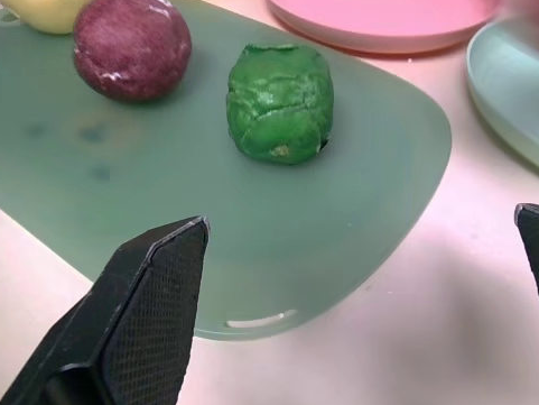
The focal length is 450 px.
Prompt: I want to know how far the green fruit seen at column 281, row 95 is from the camera. Reply in plain English.
Response: It's about 7.7 inches away.

Prompt: For a two-finger grasp, how wide is the green fruit seen at column 281, row 95? Reply in plain English.
Response: I'd say 1.9 inches.

